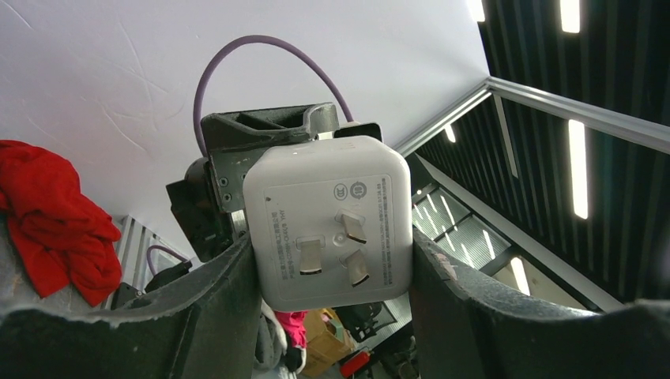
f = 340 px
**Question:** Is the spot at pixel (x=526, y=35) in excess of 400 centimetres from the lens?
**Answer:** no

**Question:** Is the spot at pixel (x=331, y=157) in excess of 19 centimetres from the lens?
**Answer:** no

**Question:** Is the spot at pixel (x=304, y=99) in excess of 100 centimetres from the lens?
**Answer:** no

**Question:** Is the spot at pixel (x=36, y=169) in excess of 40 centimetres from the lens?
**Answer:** yes

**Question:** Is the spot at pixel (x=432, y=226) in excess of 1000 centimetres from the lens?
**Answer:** no

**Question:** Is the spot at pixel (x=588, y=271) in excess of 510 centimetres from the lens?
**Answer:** no

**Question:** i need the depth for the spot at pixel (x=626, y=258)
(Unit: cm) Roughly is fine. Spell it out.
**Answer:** three hundred twenty-three centimetres

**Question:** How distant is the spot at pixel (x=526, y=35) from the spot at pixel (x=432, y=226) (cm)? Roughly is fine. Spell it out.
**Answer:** three hundred two centimetres

